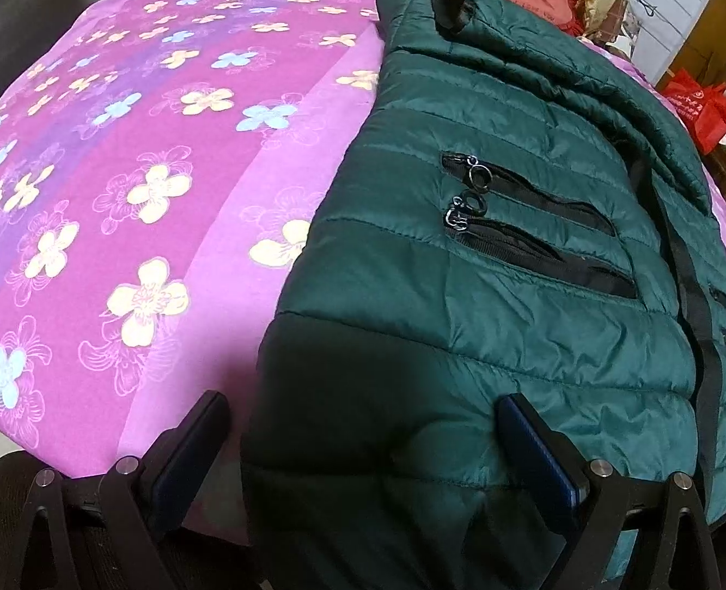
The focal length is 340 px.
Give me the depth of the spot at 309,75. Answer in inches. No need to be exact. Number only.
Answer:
9
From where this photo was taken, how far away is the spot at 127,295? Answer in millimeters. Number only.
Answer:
125
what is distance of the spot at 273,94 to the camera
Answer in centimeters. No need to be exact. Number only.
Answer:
21
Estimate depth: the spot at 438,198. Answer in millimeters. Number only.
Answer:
139
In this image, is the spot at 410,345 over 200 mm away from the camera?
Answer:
no
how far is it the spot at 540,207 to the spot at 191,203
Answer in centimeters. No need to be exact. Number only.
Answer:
18
